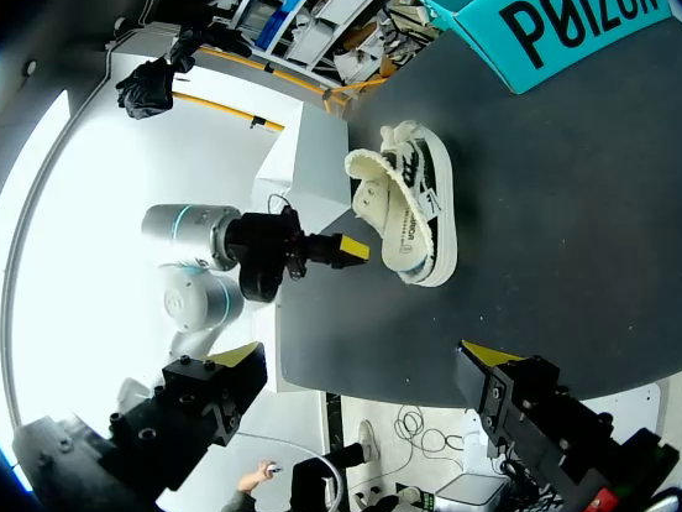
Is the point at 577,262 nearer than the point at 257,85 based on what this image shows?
Yes

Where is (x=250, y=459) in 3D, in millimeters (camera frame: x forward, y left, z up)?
(1250, 634, -1327)

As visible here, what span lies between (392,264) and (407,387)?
0.602 ft

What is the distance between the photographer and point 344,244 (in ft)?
1.041

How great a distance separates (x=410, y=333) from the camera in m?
0.351

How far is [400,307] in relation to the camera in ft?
1.237

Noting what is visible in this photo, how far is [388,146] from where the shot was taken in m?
0.338

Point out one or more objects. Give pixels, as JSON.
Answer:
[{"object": "shoe", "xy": [412, 208]}, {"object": "shoebox", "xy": [571, 12]}]

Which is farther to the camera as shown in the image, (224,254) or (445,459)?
(445,459)

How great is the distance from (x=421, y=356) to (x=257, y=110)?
2.136m

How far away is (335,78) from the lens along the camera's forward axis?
2269mm

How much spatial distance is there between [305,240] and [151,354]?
57.39 inches

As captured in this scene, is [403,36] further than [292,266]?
Yes

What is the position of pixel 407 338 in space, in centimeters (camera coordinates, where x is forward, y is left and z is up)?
(35.4, -9.4, -11.9)

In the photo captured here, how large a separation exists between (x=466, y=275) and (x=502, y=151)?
0.555 feet

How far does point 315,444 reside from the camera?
5.063ft

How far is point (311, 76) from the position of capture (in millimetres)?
2003

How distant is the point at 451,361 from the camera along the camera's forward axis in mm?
284
